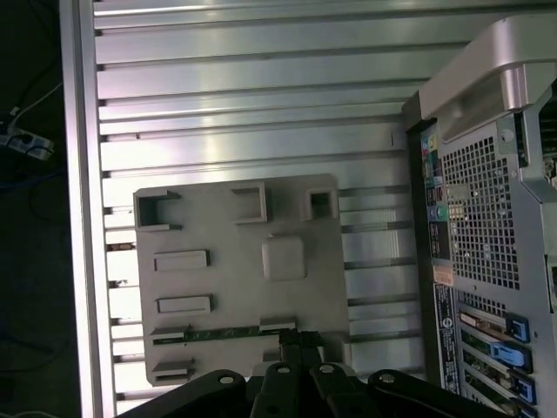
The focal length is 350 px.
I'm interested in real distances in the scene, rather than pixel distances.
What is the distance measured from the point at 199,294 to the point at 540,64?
33.9 centimetres

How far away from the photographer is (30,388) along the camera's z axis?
115.4 centimetres

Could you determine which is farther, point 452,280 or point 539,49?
point 452,280

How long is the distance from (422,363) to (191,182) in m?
0.319

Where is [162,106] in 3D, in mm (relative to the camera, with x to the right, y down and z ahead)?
(-126, -118, 378)

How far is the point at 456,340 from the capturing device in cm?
35.7

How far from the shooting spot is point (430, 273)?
0.357 meters

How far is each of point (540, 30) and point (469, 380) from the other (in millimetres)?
306

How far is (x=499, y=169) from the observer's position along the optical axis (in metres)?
0.245

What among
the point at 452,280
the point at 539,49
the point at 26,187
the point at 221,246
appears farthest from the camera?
the point at 26,187

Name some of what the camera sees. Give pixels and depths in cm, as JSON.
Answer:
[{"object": "ram", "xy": [218, 331], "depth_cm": 35.6}]

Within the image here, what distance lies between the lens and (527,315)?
8.91 inches

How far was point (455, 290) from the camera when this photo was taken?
0.327 m

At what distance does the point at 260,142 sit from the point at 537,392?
313mm

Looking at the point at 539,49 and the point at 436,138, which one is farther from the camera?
the point at 436,138

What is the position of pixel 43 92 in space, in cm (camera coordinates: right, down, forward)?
(-81.9, -42.7, 119.8)

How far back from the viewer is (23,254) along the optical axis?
3.828 feet

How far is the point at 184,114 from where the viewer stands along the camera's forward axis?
378 millimetres
